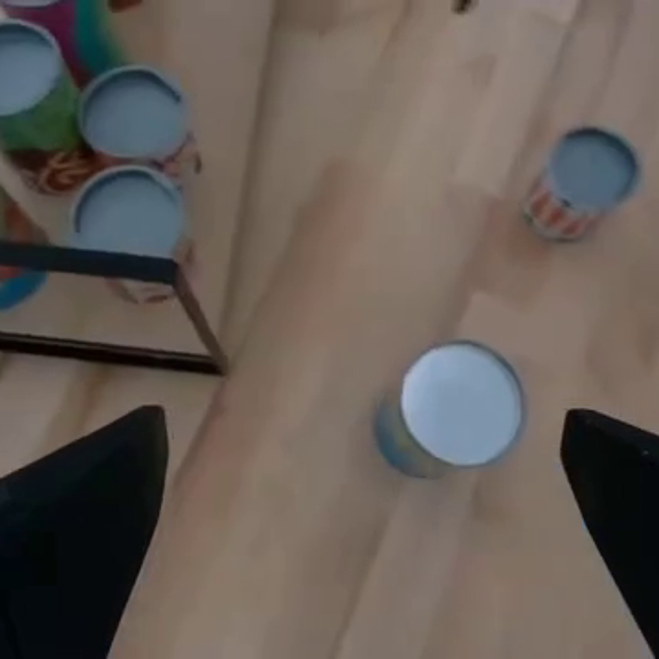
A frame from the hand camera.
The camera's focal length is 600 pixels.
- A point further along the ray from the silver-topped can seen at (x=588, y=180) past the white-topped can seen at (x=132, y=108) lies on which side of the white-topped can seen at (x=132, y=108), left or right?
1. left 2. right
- 1
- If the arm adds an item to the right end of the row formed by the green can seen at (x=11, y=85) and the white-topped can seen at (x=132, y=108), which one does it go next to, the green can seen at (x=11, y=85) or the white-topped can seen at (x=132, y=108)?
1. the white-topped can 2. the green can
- 1
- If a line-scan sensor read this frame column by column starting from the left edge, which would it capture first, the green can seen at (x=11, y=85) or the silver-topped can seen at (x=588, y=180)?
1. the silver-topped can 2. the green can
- 2
